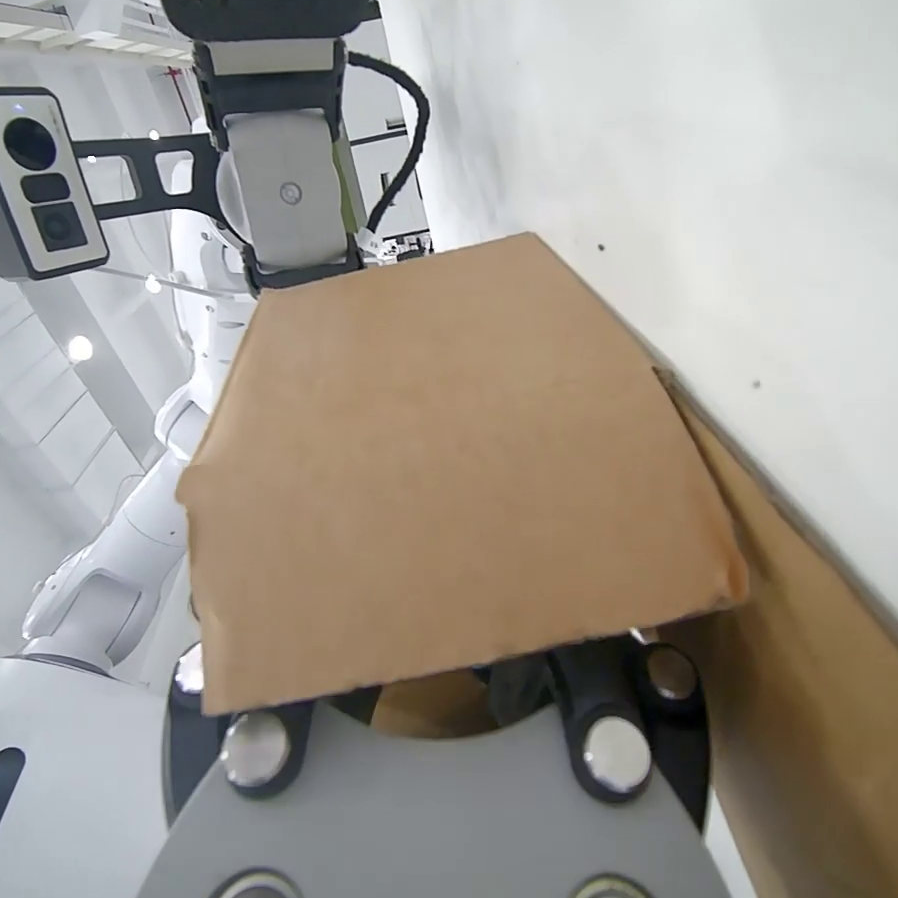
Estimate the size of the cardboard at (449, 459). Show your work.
Real size ~ 6.8 cm
Edge pixels: (188, 518), (675, 410)
Apparent size = sqrt((675 - 188)**2 + (518 - 410)**2) = 499 px
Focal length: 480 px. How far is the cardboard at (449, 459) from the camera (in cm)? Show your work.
Distance from the camera = focal length * real size / apparent size = 480 * 6.8 / 499 = 6.5 cm
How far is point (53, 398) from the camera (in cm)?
436.1
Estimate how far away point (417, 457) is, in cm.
6.7
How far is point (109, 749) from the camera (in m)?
0.380
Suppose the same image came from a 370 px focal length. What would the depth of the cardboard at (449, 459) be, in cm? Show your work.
Distance from the camera = focal length * real size / apparent size = 370 * 6.8 / 499 = 5.0 cm
